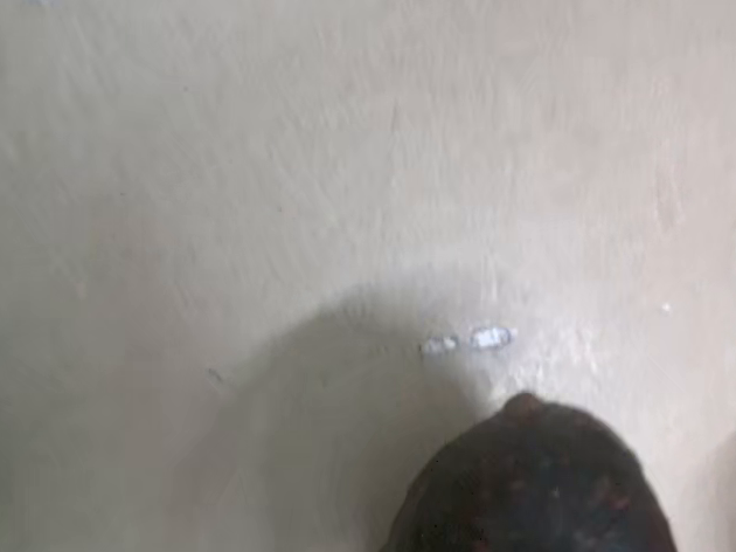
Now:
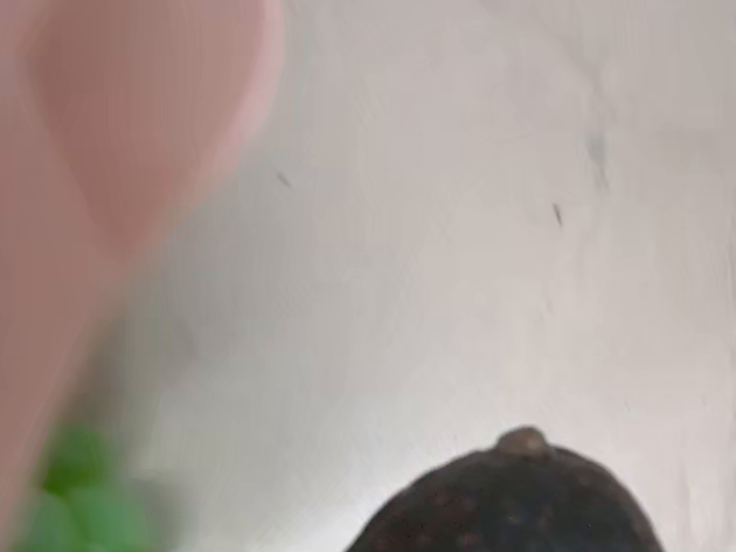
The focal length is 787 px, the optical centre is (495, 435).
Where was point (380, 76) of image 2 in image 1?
out of view
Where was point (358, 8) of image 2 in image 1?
out of view
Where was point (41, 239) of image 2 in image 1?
out of view
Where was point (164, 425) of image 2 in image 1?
out of view
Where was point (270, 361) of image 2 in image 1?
out of view
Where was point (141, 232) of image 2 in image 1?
out of view
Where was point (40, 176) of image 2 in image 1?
out of view
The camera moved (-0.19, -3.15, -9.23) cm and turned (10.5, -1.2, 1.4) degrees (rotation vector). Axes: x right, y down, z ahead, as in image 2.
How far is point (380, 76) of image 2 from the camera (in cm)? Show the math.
Same point in image 1: out of view, so can't triangulate
Depth by eye ≈ 20.1 cm
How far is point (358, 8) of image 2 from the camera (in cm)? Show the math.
Same point in image 1: out of view, so can't triangulate
Depth by eye ≈ 19.8 cm
